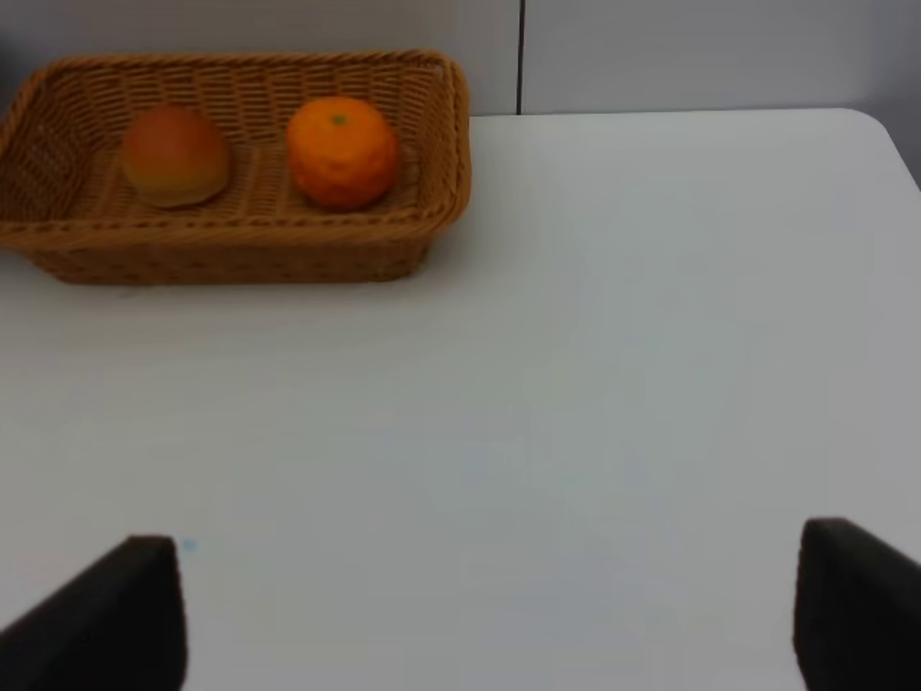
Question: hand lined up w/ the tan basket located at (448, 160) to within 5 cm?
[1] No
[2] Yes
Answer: 2

